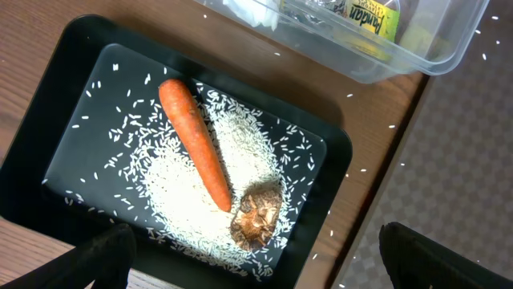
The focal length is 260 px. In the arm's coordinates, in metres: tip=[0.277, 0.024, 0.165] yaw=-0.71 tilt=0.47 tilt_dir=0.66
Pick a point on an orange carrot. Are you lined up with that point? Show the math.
Orange carrot: pixel (177, 100)
Going straight down, the gripper lands at: (239, 178)
Offset right in the picture ≈ -0.058 m
Offset up in the picture ≈ 0.073 m
Picture right, in the arm's axes = (cos(yaw), sin(yaw)) = (cos(-0.71), sin(-0.71)) = (0.758, -0.652)
Picture up, in the arm's axes = (-sin(yaw), cos(yaw)) = (0.652, 0.758)
Move = offset right · picture right + offset up · picture up = -0.058 · (0.758, -0.652) + 0.073 · (0.652, 0.758) = (0.004, 0.093) m
Goal = tip + move = (0.277, 0.024) + (0.004, 0.093) = (0.281, 0.117) m
Length of the move = √(0.004² + 0.093²) = 0.093 m
Lined up (within 0.02 m)? 0.093 ≥ 0.02, so no
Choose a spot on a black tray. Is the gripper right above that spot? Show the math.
Black tray: pixel (30, 208)
Going straight down, the gripper lands at: (239, 178)
Offset right in the picture ≈ -0.191 m
Offset up in the picture ≈ -0.027 m
Picture right, in the arm's axes = (cos(yaw), sin(yaw)) = (cos(-0.71), sin(-0.71)) = (0.758, -0.652)
Picture up, in the arm's axes = (-sin(yaw), cos(yaw)) = (0.652, 0.758)
Move = offset right · picture right + offset up · picture up = -0.191 · (0.758, -0.652) + (-0.027) · (0.652, 0.758) = (-0.162, 0.104) m
Goal = tip + move = (0.277, 0.024) + (-0.162, 0.104) = (0.115, 0.128) m
Length of the move = √((-0.162)² + 0.104²) = 0.193 m
Lined up (within 0.02 m)? 0.193 ≥ 0.02, so no
